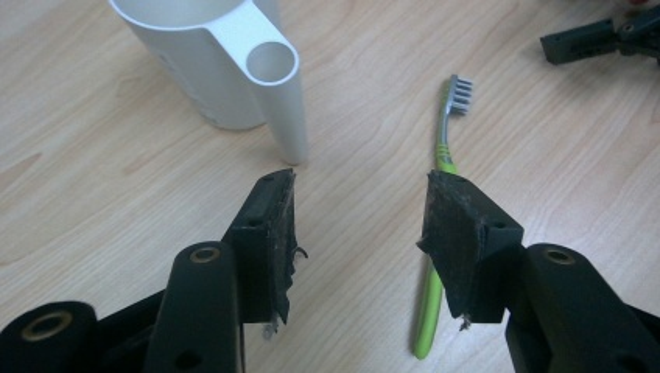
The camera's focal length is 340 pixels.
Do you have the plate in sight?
no
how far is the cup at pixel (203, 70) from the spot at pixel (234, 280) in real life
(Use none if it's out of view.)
13.4 centimetres
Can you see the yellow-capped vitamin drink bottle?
no
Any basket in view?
no
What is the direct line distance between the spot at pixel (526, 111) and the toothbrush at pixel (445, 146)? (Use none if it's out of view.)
7.2 centimetres
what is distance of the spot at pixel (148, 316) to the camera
6.8 centimetres
